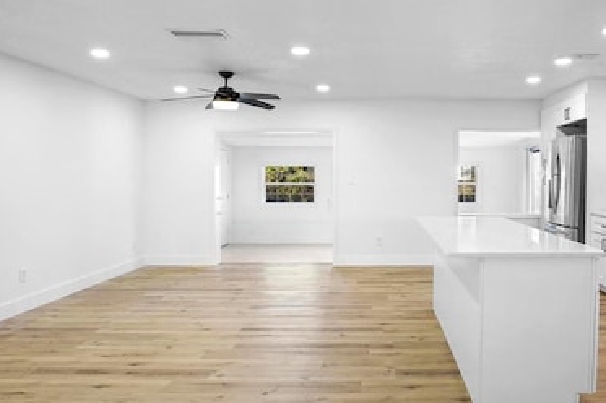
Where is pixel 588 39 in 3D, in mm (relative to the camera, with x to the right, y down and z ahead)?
(2374, -1345, 3435)

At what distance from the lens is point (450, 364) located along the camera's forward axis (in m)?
3.18

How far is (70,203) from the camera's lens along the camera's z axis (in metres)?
5.78

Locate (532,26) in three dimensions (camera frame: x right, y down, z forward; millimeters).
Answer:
(1744, -1332, 3218)

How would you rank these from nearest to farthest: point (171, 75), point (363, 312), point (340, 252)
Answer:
point (363, 312)
point (171, 75)
point (340, 252)

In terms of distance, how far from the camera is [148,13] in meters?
3.45

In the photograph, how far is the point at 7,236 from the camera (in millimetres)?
4891

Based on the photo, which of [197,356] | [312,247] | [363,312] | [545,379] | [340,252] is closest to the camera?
[545,379]

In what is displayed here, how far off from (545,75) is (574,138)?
0.85m

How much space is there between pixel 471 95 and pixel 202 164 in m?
4.10

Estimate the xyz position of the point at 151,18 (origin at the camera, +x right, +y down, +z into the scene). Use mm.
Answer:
(-1059, -1335, 3551)

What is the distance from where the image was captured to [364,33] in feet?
11.9

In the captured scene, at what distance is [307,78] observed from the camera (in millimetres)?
5466

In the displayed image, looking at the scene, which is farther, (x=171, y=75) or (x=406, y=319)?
(x=171, y=75)

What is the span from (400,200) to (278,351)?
147 inches

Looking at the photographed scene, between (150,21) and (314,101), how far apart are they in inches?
138

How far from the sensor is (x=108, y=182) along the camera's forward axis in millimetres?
6522

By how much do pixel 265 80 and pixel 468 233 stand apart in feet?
11.1

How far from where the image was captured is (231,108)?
511 cm

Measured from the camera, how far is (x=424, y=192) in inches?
265

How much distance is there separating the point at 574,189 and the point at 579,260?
3.14m

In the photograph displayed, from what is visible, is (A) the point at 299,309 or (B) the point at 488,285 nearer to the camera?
(B) the point at 488,285

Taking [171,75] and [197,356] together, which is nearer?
[197,356]
